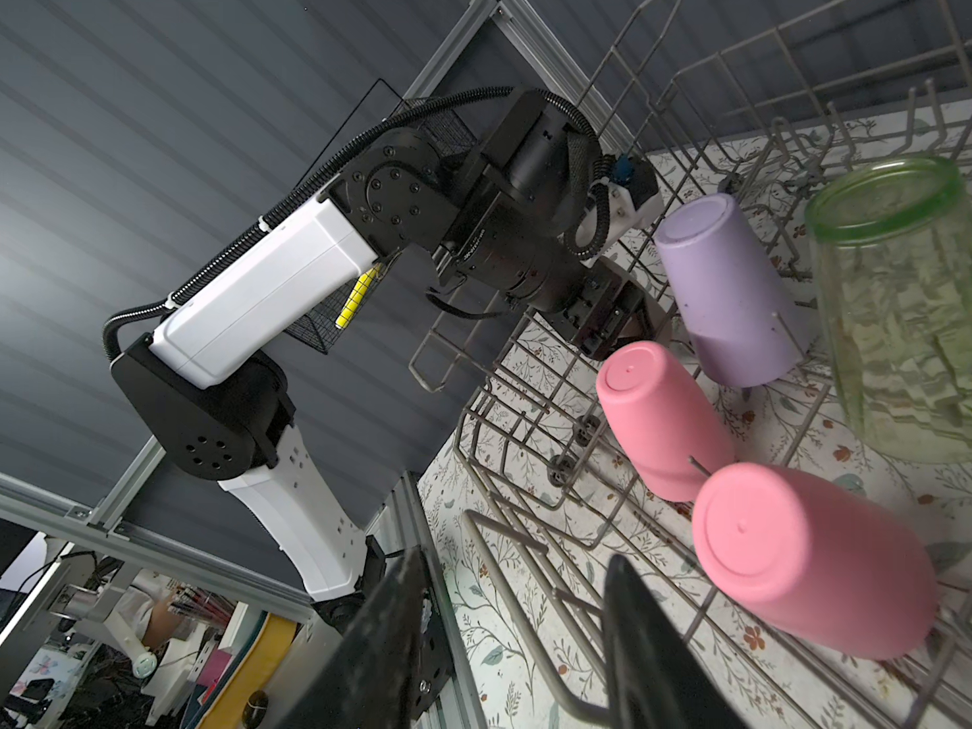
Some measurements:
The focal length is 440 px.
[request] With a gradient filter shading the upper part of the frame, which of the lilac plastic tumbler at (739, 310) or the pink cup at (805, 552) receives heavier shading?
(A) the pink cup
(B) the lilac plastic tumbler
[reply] (B)
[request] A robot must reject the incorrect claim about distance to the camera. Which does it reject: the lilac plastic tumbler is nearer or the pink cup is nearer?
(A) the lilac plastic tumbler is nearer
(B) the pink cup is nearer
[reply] (A)
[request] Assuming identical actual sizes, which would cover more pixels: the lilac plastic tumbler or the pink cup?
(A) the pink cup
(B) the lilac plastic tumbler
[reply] (A)
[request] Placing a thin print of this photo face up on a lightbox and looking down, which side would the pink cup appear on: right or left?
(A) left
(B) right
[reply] (B)
